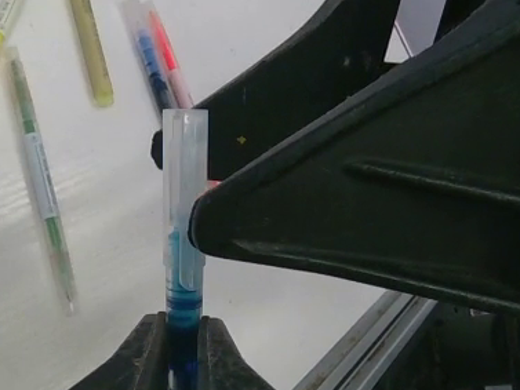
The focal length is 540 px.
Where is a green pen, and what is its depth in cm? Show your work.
Pixel: (37, 163)
Endpoints: (9, 48), (73, 312)
Apparent size = sqrt((73 - 9)**2 + (312 - 48)**2) = 272 px
Actual size ~ 15.3 cm
Distance = focal length * actual size / apparent size = 540 * 15.3 / 272 = 30.4 cm
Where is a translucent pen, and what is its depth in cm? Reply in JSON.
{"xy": [10, 7], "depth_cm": 30.7}
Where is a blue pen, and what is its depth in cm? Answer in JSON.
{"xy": [184, 127], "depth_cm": 12.8}
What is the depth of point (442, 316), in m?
0.503
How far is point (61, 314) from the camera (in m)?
0.286
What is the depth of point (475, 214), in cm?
11.8
